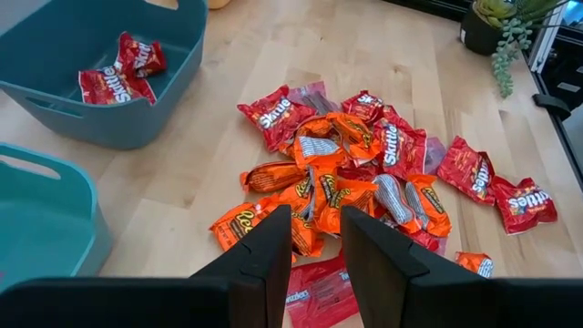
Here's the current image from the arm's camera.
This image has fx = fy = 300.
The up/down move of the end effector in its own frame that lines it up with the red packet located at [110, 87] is 3 cm up.
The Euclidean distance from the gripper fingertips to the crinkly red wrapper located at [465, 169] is 32 cm.
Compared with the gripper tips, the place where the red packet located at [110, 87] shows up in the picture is higher.
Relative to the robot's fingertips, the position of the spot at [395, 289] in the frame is lower.
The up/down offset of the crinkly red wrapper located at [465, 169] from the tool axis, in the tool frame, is 7 cm down.
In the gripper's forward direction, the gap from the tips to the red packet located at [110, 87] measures 25 cm.
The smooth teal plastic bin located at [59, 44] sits 31 cm from the camera.
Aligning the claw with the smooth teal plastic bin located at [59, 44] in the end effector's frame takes 26 cm to the left and 7 cm up.
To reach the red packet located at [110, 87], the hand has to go left.
